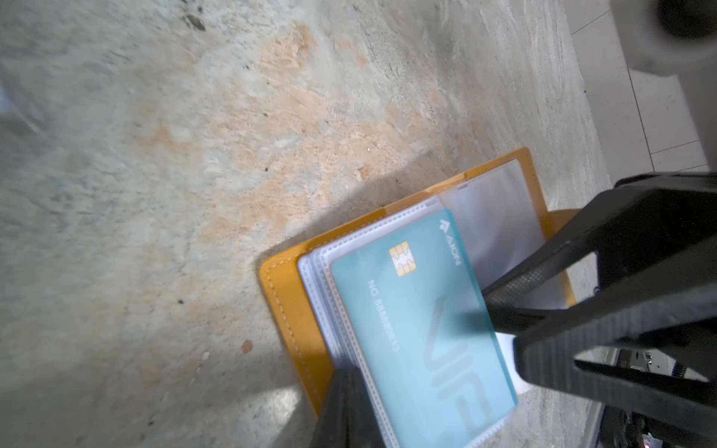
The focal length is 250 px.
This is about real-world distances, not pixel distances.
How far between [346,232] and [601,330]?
0.085 metres

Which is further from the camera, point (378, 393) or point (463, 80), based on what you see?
point (463, 80)

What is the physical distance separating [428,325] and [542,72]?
36.9 centimetres

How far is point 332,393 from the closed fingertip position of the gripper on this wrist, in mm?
16

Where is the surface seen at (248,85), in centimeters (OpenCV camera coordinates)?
(-3.8, -5.6, 9.8)

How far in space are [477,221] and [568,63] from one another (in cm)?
45.9

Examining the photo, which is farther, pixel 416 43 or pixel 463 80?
pixel 463 80

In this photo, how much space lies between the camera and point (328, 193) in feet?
0.365

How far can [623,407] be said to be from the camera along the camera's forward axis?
3.06 inches

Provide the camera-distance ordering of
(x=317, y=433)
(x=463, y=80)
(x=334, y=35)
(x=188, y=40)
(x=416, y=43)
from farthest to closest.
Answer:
(x=463, y=80)
(x=416, y=43)
(x=334, y=35)
(x=188, y=40)
(x=317, y=433)

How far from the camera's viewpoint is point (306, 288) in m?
0.090

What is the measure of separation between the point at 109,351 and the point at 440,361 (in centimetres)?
10.6

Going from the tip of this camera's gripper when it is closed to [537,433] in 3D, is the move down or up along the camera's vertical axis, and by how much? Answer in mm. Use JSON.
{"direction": "down", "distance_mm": 83}

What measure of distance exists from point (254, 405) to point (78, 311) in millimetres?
55

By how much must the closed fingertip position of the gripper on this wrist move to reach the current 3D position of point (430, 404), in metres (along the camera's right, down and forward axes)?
(0.033, 0.008, 0.001)

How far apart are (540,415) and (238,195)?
25.4cm

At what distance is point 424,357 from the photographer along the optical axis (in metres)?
0.095

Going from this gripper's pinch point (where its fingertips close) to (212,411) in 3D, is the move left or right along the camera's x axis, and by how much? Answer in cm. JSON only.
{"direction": "left", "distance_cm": 4.0}

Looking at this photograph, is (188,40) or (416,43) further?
(416,43)

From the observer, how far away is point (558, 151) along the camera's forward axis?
0.986ft

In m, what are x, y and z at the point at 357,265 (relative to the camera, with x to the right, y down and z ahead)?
(0.004, 0.009, 0.090)

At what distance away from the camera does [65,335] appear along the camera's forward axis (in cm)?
6.2

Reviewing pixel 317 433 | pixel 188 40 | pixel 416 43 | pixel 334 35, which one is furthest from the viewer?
pixel 416 43

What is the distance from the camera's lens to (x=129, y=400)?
0.067 m

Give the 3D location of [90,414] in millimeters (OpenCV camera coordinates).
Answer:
(-65, 42, 63)

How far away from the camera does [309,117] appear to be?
0.111 metres

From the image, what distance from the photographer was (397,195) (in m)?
0.135
